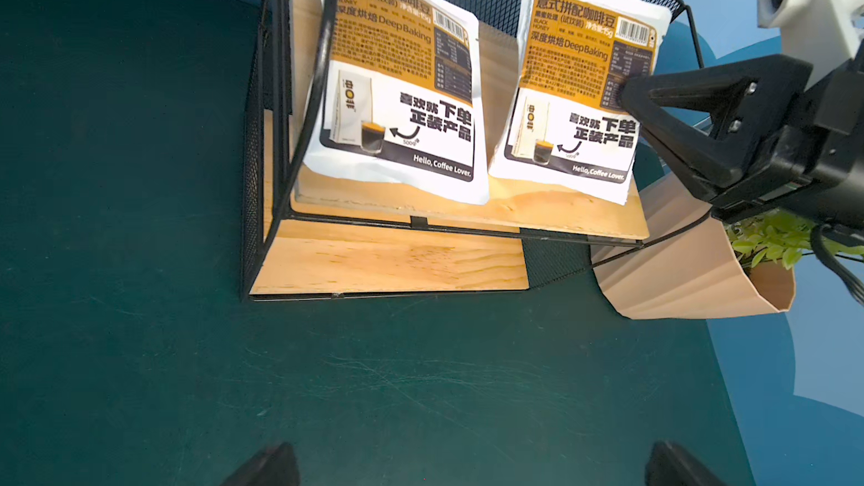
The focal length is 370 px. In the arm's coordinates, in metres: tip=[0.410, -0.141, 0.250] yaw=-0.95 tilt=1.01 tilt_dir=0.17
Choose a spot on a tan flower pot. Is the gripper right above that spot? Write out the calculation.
Tan flower pot: at (685, 278)
Spot straight below the gripper: (294, 407)
Offset right in the image ≈ 0.356 m
Offset up in the image ≈ 0.115 m
Image right, in the arm's axes = (cos(yaw), sin(yaw)) = (cos(-0.95), sin(-0.95)) = (0.582, -0.813)
Image up, in the arm's axes = (-sin(yaw), cos(yaw)) = (0.813, 0.582)
Move = offset right × image right + offset up × image up = 0.356 × (0.582, -0.813) + 0.115 × (0.813, 0.582) = (0.301, -0.222) m
Target = tip + move = (0.410, -0.141) + (0.301, -0.222) = (0.711, -0.363) m
Length of the move = √(0.301² + (-0.222)²) = 0.374 m
Lined up (within 0.02 m)? 0.374 ≥ 0.02, so no
